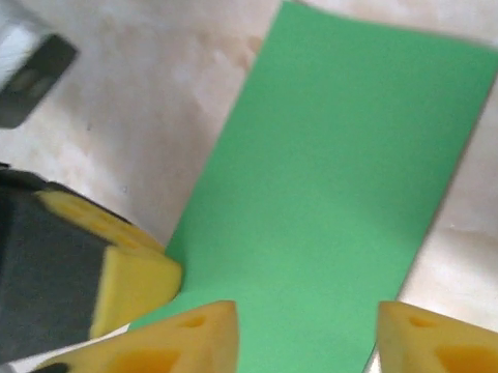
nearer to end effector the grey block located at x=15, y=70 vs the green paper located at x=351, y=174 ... the green paper
